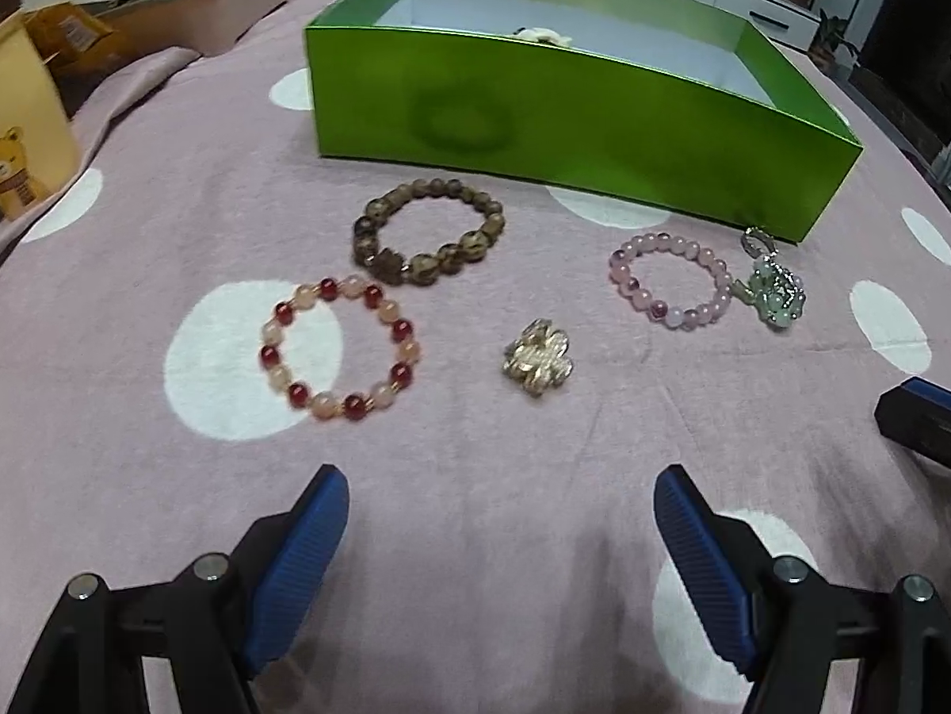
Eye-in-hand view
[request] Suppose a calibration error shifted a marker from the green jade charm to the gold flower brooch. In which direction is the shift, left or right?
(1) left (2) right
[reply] (1) left
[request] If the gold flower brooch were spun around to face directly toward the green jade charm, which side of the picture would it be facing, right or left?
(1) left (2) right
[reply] (2) right
